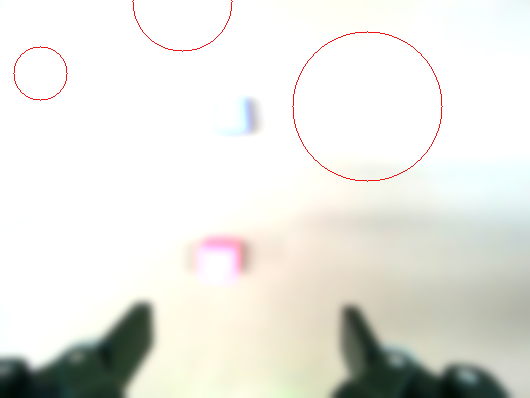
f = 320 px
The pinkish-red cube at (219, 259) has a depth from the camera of 55.3 centimetres.
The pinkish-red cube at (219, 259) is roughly 6.7 centimetres across.
